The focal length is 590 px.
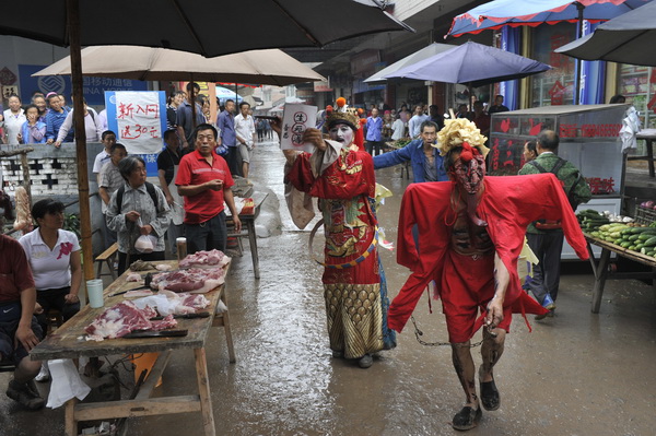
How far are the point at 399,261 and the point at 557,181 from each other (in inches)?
45.2

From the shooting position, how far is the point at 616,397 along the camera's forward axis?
13.5ft

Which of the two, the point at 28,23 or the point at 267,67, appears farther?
the point at 267,67

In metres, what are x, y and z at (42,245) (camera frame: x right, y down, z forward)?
(-2.16, 0.21, 4.42)

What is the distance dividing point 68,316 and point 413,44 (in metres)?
21.0

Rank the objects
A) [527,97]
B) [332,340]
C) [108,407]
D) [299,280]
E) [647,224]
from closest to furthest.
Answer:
[108,407] → [332,340] → [647,224] → [299,280] → [527,97]

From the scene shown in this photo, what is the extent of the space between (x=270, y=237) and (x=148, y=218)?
13.9 feet

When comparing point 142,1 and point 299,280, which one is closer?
point 142,1

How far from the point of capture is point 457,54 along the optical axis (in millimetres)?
9594

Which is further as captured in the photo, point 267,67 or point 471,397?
point 267,67

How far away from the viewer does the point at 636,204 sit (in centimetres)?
746

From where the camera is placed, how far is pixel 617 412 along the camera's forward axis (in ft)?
12.8

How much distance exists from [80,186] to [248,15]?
58.8 inches

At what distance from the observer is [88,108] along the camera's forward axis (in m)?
9.34

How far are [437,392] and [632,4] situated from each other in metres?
7.59

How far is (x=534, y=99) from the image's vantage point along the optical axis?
47.8 ft

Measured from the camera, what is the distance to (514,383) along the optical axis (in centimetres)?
436

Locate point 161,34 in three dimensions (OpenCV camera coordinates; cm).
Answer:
(-118, -130, 416)

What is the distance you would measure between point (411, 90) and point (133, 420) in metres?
23.3

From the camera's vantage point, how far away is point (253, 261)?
24.6 ft

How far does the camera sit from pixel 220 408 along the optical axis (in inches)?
160

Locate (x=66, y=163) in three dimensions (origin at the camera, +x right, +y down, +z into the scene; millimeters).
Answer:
(-3586, -749, 8023)

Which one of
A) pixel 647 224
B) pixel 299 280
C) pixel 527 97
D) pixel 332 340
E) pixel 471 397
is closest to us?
pixel 471 397
